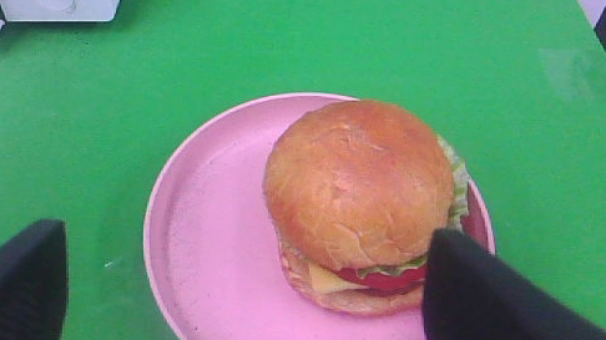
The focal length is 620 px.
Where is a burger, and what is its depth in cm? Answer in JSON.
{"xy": [360, 181], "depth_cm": 30.8}
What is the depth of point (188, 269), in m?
0.38
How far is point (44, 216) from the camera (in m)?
0.42
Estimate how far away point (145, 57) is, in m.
0.52
